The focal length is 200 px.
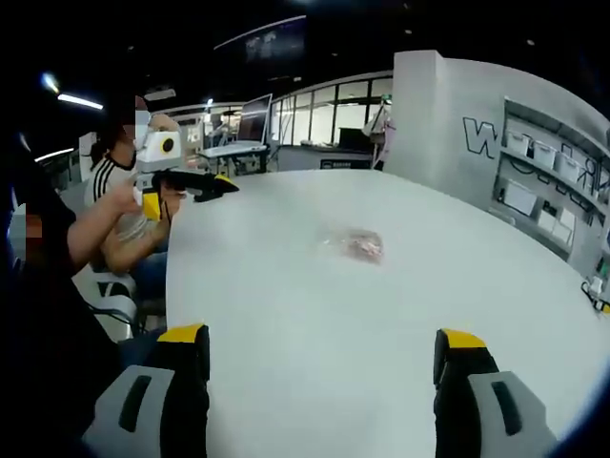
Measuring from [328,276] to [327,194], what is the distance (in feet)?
1.405

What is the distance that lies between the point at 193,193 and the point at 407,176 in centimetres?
273.3

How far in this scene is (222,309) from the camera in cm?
20.8

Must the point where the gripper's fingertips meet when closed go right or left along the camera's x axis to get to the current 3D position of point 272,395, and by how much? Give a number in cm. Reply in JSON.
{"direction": "left", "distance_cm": 4.9}

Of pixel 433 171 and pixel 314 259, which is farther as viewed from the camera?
pixel 433 171

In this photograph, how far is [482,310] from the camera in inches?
8.53

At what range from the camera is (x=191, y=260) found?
0.281 meters

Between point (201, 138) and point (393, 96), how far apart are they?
16.144 ft

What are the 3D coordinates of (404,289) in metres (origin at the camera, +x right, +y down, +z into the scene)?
(0.126, 0.074, 0.264)

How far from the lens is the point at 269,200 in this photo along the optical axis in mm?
555

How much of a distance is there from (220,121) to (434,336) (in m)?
6.091

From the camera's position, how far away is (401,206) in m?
0.622

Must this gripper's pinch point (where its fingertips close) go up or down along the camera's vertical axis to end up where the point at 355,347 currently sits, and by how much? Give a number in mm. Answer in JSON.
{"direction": "down", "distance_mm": 57}

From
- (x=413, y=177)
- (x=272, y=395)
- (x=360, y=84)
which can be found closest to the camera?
(x=272, y=395)

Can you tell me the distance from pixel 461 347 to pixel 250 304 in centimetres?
21.7

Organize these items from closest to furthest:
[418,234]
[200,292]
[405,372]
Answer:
[405,372] < [200,292] < [418,234]

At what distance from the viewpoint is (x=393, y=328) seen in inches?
8.00

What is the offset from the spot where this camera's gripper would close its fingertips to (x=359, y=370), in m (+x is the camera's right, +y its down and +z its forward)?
(0.029, 0.069, 0.029)

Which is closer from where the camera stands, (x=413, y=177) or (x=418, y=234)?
(x=418, y=234)

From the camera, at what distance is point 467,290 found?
0.260 m

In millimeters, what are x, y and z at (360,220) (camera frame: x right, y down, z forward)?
(106, -41, 475)

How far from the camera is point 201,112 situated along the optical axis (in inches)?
162.04

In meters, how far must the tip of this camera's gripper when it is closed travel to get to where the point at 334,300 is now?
0.117

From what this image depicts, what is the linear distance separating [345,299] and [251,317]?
11.7 centimetres

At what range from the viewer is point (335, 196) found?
64.3 centimetres

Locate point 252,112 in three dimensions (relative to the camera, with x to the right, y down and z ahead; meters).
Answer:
(-0.314, -0.611, 0.802)

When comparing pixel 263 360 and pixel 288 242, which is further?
pixel 288 242
